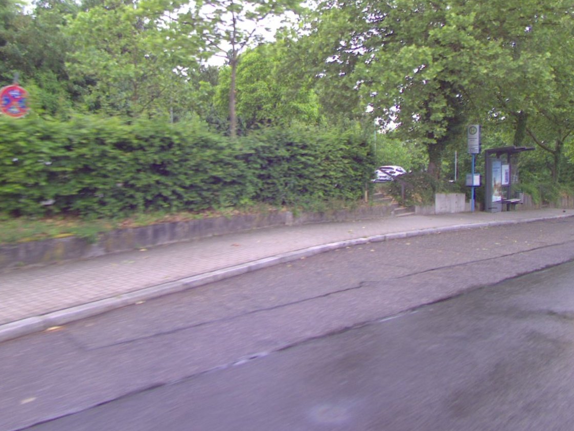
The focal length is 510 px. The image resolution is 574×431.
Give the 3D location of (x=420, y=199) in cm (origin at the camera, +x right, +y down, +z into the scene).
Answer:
(475, -59, 1900)

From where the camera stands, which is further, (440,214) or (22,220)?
(440,214)

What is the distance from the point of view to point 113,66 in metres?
19.3

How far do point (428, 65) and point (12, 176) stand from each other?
12818 mm

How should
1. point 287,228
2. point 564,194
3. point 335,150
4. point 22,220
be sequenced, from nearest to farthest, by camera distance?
point 22,220 < point 287,228 < point 335,150 < point 564,194

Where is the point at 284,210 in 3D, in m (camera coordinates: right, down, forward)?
(-0.07, -0.12, 12.83)

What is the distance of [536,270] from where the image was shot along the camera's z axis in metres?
8.93

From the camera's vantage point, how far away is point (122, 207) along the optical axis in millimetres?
9143

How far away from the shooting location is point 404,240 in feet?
40.1

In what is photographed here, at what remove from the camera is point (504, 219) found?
18664 millimetres

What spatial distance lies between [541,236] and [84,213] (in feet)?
38.3

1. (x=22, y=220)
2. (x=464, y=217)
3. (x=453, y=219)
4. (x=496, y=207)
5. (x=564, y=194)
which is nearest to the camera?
(x=22, y=220)

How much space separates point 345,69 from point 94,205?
1379 cm

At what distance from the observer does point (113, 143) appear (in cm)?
907

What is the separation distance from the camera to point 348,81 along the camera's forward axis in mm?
19964

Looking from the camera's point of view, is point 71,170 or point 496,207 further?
point 496,207

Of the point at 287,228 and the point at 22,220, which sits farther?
the point at 287,228

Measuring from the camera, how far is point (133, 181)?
356 inches

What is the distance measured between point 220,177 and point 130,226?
3.39 metres

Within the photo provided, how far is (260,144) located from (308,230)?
2272 millimetres

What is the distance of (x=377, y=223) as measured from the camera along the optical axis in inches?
564

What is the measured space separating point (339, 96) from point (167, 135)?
10.7 meters

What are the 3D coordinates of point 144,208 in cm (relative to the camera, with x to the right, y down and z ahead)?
(-280, -13, 976)
